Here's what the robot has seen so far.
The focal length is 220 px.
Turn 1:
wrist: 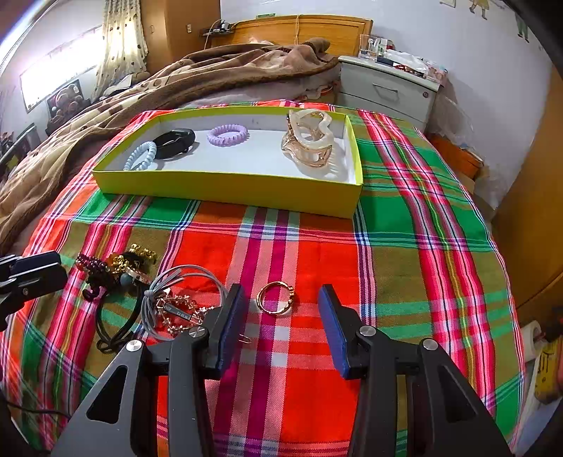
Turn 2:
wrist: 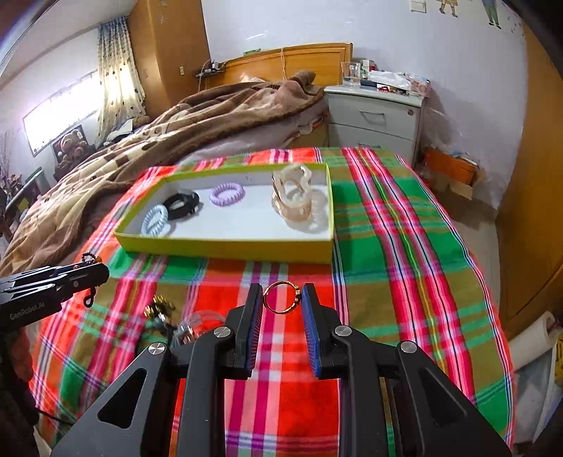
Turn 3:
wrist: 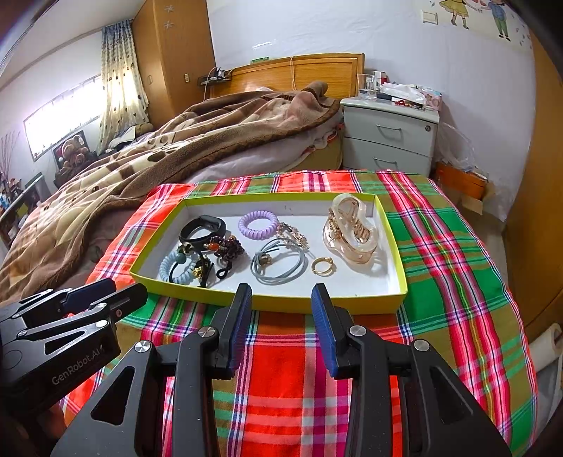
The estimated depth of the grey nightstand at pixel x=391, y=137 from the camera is 691 mm.
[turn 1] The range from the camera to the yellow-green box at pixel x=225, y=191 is 160 mm.
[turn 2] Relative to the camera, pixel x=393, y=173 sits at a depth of 309 mm.
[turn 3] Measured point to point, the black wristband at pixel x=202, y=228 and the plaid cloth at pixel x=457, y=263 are 336 mm apart.
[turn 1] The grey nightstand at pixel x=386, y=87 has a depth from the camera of 586 mm.
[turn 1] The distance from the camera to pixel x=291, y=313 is 119 mm.
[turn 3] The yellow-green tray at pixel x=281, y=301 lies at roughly 169 mm from the camera.
